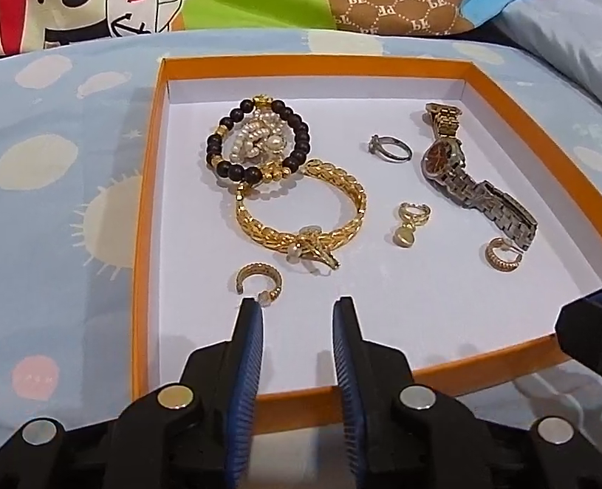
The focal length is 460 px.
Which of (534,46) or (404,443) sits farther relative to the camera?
(534,46)

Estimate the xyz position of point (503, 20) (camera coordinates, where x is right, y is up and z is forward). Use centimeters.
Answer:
(22.1, 23.6, 41.2)

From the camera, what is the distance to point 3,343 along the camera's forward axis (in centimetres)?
14.4

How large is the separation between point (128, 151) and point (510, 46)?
15.78 inches

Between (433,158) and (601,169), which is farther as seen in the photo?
(601,169)

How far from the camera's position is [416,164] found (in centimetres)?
24.2

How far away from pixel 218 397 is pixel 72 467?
3.2cm

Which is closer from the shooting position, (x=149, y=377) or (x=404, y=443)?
(x=404, y=443)

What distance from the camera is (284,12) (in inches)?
15.24

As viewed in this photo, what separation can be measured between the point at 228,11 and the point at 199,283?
31.5 cm

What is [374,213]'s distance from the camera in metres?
0.211

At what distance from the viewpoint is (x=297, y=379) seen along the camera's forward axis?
0.151 metres

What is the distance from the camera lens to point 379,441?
7.4cm

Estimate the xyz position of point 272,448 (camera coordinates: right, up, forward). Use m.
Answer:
(-0.009, -0.065, 0.134)

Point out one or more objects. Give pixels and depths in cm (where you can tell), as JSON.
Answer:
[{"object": "drop earring", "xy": [405, 221], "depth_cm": 20.5}, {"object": "silver ring", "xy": [388, 148]}, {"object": "metal watch", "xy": [443, 162], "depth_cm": 22.8}, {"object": "orange-rimmed white tray", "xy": [144, 231], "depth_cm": 15.6}, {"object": "gold chain bracelet", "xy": [299, 219]}]

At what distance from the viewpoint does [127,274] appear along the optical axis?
174mm

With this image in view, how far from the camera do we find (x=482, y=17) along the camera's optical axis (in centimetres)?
40.6

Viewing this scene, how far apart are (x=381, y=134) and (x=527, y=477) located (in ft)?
0.730
